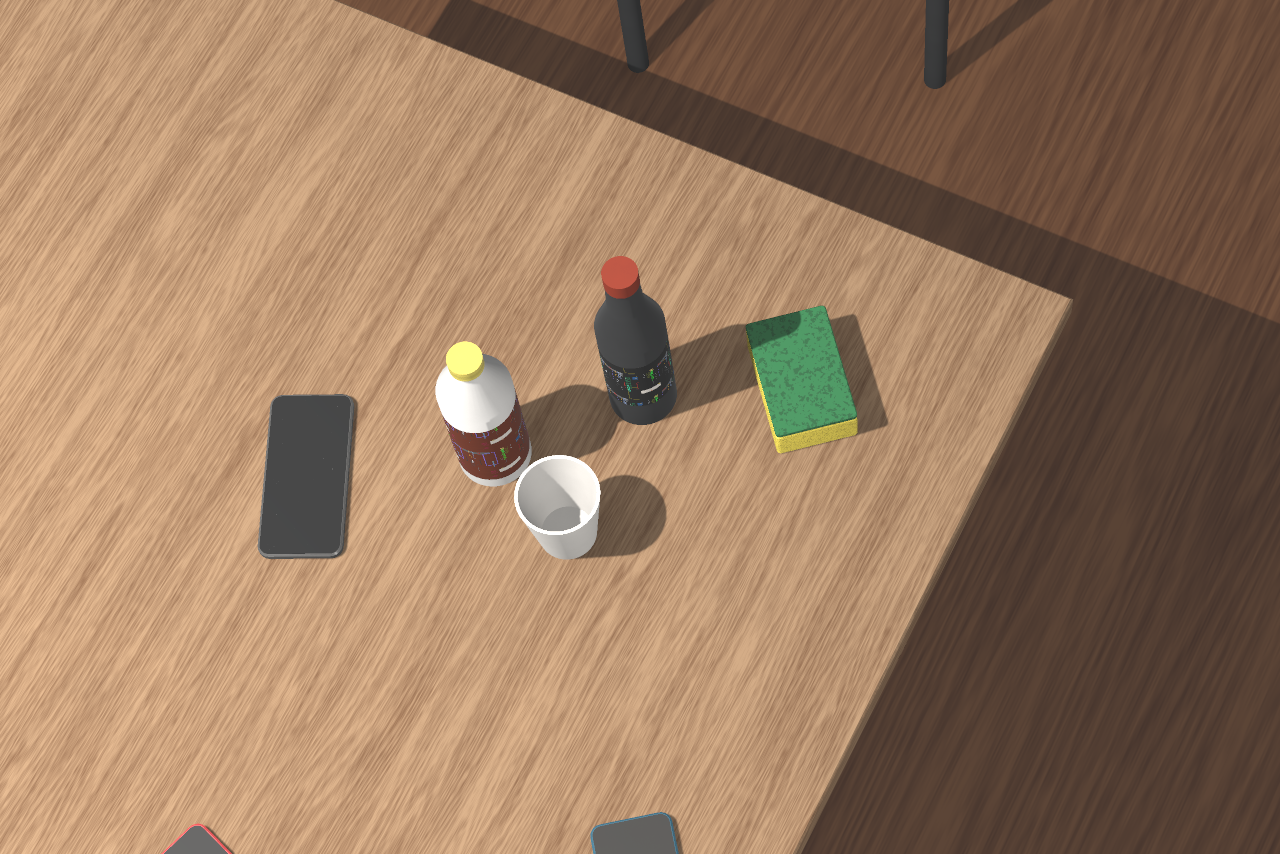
* **the cup at (560, 505) distance from the bottle at (634, 347):** 18 centimeters
* **the bottle at (634, 347) distance from lens:** 222 centimeters
* **estimated depth of the cup at (560, 505):** 231 centimeters
